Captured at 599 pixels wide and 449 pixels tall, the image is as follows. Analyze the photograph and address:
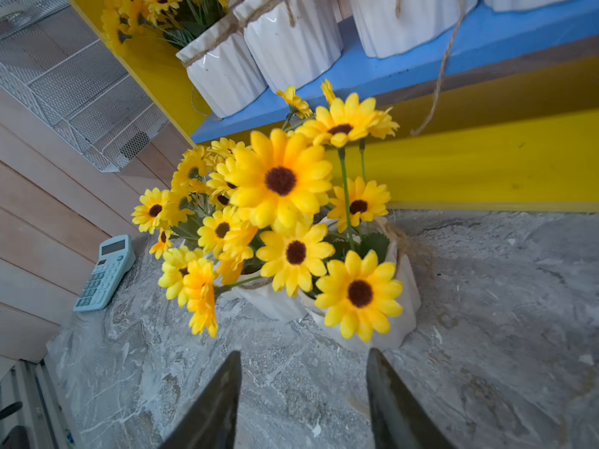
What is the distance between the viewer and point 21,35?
0.477 m

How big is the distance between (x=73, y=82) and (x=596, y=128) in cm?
80.5

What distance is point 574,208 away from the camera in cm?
20.1

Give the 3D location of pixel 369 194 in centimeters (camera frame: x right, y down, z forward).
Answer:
(4.4, -1.8, 15.6)

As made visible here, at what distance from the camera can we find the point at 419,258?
0.805 feet

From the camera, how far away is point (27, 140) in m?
0.526

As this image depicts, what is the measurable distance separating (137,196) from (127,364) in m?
0.448

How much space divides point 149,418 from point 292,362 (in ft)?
0.616

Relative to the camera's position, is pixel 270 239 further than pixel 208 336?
No

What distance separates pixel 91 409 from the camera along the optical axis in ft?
1.145

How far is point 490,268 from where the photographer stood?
209mm

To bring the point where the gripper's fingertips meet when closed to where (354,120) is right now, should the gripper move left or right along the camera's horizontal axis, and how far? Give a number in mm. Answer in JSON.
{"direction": "right", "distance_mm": 22}

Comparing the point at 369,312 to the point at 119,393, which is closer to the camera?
the point at 369,312

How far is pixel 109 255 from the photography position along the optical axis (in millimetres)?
575

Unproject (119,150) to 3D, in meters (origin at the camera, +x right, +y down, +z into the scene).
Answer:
(-0.395, -0.151, 0.562)

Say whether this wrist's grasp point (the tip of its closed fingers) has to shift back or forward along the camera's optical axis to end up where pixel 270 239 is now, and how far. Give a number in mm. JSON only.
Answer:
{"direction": "forward", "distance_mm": 37}

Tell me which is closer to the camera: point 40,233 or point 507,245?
point 507,245

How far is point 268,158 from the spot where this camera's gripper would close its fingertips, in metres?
0.076

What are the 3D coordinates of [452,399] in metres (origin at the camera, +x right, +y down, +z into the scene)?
(0.107, 0.113, 0.172)

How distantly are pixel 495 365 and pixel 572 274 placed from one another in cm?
8.6

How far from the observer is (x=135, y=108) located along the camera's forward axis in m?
0.603

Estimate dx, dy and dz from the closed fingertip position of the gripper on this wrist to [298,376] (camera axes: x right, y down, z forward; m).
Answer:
(-0.004, 0.083, 0.139)

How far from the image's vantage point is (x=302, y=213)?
9.2 cm

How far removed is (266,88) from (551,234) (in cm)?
32.8

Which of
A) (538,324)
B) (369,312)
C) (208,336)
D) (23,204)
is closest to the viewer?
(369,312)

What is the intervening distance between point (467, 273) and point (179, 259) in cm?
23.0

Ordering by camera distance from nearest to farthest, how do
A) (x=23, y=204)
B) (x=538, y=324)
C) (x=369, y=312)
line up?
(x=369, y=312)
(x=538, y=324)
(x=23, y=204)
